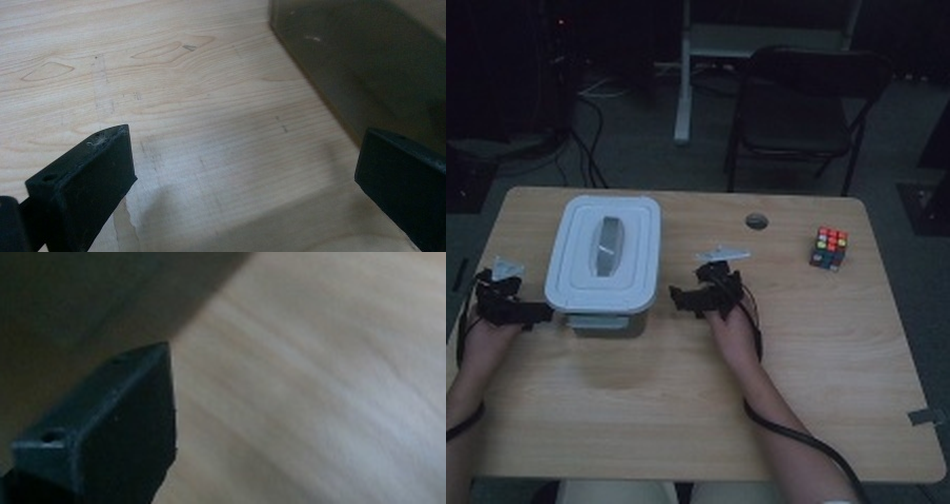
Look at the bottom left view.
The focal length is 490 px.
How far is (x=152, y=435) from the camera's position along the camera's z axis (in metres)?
0.089

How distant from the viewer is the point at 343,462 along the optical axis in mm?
130

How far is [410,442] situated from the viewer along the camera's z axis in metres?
0.127

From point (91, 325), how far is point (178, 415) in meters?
0.052

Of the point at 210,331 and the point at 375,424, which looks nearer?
the point at 375,424

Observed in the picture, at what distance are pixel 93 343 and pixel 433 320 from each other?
11.2 cm

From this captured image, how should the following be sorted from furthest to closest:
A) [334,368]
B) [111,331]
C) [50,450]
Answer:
[111,331]
[334,368]
[50,450]

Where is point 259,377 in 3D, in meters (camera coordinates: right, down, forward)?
(0.012, 0.000, 0.150)

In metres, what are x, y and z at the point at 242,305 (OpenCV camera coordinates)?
(0.007, -0.025, 0.166)

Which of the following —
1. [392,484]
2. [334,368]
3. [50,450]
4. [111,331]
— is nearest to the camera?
[50,450]

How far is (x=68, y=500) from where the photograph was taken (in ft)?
0.226

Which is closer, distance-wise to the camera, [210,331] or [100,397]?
[100,397]

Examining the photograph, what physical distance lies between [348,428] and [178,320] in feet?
0.228

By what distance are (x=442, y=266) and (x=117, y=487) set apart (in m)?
0.126

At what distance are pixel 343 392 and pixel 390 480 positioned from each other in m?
0.029

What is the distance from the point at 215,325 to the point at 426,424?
7.5 centimetres

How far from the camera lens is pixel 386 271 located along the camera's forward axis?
0.157 meters

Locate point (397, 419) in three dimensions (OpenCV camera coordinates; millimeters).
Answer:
(48, 12, 131)

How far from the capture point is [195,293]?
174 mm

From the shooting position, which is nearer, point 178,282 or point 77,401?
point 77,401

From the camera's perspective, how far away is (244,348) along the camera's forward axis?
0.157 m

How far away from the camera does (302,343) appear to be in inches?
5.99

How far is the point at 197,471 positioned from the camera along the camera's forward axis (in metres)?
0.141
